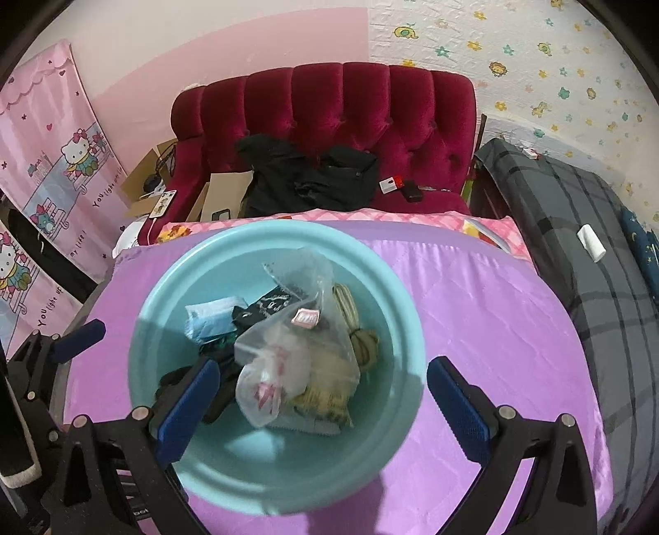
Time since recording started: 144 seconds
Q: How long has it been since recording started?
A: 144 seconds
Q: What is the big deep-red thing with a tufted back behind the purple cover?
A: A sofa
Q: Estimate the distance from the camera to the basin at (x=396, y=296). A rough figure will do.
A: 203 mm
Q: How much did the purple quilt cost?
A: The photo doesn't show the purple quilt's price, so I can't tell.
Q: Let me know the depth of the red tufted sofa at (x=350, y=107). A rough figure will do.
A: 750 mm
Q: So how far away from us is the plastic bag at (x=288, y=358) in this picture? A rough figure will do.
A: 202 mm
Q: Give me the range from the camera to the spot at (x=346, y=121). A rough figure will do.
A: 793 mm
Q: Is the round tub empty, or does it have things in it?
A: It has things in it
